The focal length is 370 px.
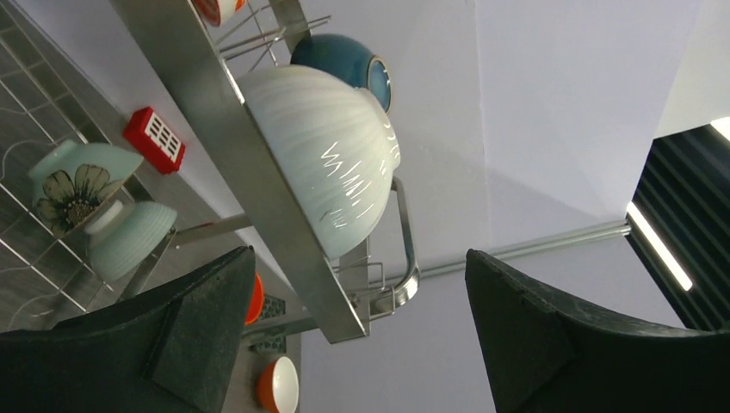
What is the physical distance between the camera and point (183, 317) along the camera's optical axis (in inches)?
3.47

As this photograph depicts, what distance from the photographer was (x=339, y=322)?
27.4cm

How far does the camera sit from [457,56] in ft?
2.00

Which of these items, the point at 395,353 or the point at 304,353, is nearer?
the point at 395,353

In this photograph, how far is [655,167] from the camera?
8.622 ft

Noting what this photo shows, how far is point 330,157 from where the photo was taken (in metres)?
0.17

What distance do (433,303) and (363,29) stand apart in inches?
28.34

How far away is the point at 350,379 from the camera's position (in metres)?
0.95

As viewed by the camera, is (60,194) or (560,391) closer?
(560,391)

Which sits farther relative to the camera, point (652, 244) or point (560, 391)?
point (652, 244)

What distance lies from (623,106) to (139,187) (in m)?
0.86

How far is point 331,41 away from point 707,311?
10.789 feet

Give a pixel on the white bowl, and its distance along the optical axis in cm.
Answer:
[327, 163], 17.4 cm

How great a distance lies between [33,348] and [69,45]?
668 millimetres

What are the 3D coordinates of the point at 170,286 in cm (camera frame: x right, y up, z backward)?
(-5.1, -2.0, -9.7)

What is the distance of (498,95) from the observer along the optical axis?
67.0 cm

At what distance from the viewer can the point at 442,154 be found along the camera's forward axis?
2.480 ft

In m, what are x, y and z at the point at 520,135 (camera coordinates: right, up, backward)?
(0.311, 0.147, -0.739)
